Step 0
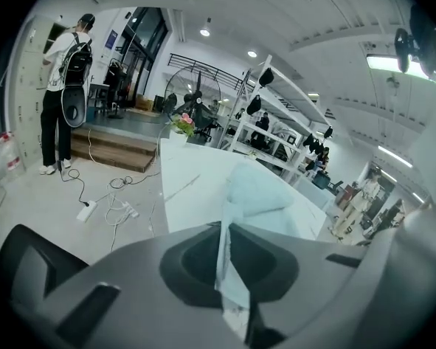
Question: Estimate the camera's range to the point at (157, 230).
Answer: 0.83 m

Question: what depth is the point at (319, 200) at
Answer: 1.25 m

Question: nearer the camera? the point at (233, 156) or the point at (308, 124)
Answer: The point at (233, 156)

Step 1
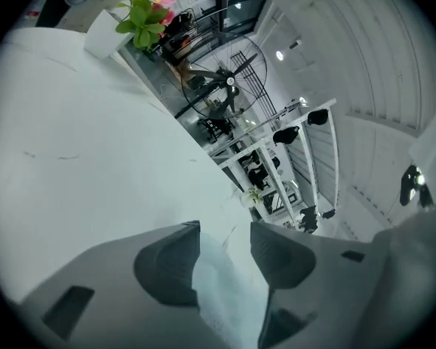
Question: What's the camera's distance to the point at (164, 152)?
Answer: 0.17 m

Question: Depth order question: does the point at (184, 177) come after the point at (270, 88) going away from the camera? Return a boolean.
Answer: False

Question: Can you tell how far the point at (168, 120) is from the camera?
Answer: 0.22 m

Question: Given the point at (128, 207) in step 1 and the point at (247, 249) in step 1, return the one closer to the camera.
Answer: The point at (128, 207) in step 1

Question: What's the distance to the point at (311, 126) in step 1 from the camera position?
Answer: 1.18 m

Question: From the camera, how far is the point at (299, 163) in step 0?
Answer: 2.49 m

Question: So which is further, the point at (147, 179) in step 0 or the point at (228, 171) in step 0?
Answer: The point at (147, 179) in step 0

